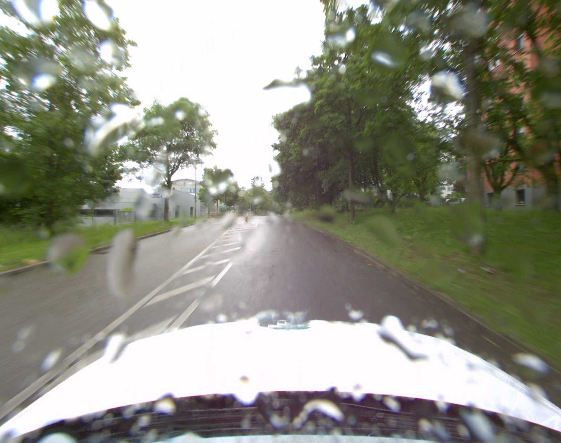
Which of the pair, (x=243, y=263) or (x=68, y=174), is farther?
(x=68, y=174)

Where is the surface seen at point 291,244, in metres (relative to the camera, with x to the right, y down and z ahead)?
(0.41, 0.84, 11.71)

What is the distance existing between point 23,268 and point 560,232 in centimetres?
1374

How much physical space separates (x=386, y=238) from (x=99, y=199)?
1253 centimetres

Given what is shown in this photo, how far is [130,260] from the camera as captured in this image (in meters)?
8.59

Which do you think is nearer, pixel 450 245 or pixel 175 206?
pixel 450 245

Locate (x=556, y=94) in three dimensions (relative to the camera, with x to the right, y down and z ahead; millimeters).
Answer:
(4693, -2135, 5157)

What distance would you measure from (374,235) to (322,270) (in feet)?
18.4

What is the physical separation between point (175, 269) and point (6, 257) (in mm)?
4717

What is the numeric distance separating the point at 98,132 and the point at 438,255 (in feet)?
57.4

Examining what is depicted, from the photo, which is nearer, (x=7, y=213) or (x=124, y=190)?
(x=7, y=213)

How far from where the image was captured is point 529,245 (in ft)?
20.1

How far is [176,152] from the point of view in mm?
27409

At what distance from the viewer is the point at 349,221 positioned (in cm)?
1787

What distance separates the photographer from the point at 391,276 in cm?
640

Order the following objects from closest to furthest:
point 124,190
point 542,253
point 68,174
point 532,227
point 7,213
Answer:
point 542,253 < point 532,227 < point 68,174 < point 7,213 < point 124,190

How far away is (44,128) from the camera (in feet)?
38.0

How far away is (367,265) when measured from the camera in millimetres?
7504

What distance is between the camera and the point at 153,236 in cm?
1561

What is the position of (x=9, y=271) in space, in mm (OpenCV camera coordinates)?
(-6359, 1133, 7348)

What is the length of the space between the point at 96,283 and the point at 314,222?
719 inches

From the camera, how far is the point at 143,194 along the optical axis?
52367 mm

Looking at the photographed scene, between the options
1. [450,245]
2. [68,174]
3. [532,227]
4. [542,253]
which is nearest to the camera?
[542,253]
